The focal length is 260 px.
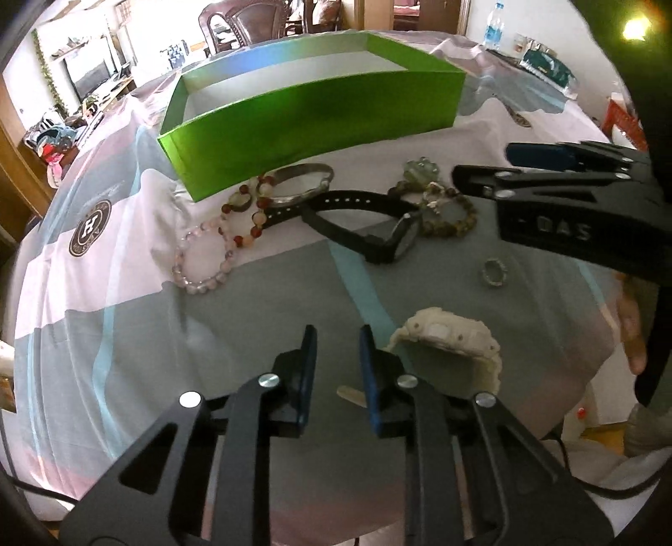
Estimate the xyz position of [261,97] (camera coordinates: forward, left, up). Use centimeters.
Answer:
(14.6, 5.2, 11.7)

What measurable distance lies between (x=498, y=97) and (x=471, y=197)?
0.898ft

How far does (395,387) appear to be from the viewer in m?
0.08

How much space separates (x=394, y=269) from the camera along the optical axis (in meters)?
0.16

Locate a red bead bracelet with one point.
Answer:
[252, 210]

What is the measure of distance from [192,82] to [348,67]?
233 millimetres

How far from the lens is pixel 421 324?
117 millimetres

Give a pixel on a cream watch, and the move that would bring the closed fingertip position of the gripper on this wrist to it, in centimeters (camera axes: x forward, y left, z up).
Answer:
(454,340), offset (-2.4, -5.4, 0.1)

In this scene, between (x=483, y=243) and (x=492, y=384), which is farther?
(x=483, y=243)

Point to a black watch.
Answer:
(370, 227)

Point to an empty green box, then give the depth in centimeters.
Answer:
[319, 122], 18.3 centimeters

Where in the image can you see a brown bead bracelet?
(450,214)

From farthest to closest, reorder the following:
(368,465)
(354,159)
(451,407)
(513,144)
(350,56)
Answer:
(350,56) > (354,159) > (513,144) > (368,465) > (451,407)

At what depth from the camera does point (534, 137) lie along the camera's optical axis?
0.25 m

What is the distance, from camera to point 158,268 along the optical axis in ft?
0.52

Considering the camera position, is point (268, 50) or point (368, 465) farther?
point (268, 50)

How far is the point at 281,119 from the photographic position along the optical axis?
168 millimetres

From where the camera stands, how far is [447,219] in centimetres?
18.1

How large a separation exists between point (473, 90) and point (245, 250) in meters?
0.43

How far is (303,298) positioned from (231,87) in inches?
12.63

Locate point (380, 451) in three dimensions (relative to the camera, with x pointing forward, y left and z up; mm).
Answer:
(109, -23, -98)

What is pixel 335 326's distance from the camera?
14.5cm

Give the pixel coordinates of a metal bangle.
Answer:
[300,185]
